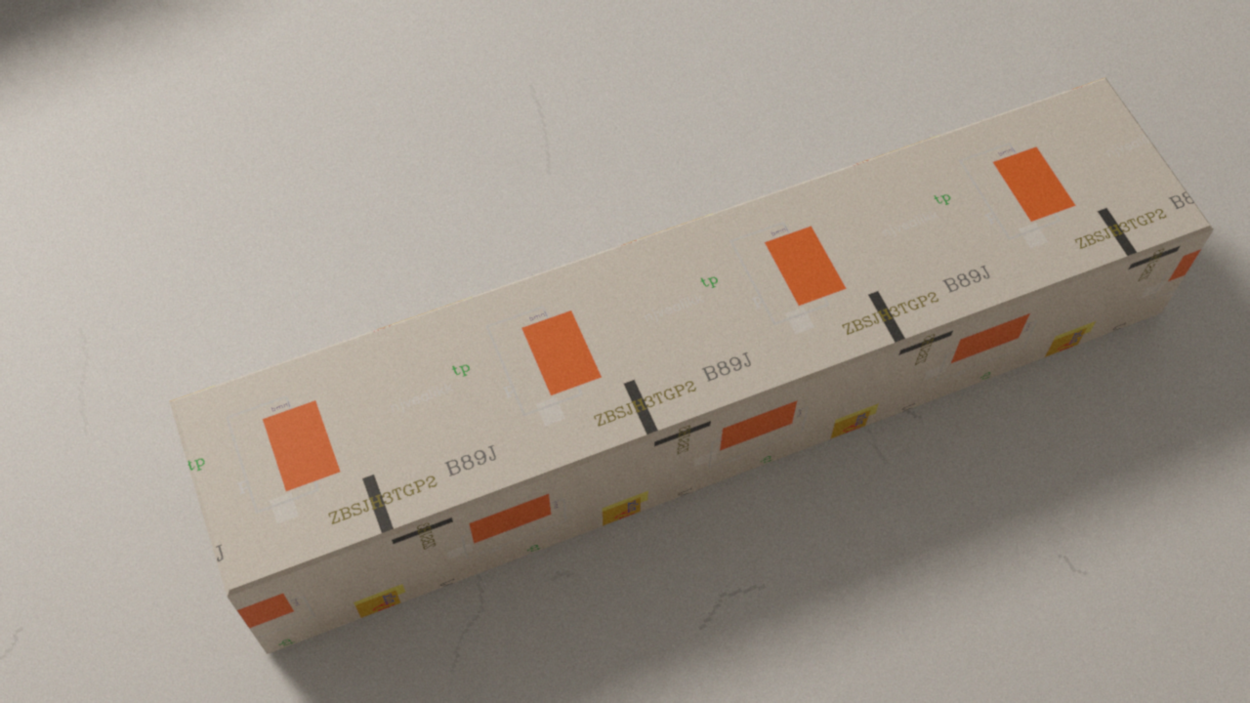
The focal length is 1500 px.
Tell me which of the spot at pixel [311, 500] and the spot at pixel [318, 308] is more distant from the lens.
The spot at pixel [318, 308]

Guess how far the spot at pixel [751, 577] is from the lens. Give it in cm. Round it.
30 centimeters

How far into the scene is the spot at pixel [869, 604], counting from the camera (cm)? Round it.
30 centimeters

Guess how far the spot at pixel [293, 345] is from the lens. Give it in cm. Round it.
33 centimeters

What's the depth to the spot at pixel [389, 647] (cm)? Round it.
29 centimeters

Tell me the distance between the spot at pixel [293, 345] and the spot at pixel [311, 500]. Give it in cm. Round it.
6 centimeters

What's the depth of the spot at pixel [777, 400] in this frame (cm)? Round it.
29 centimeters

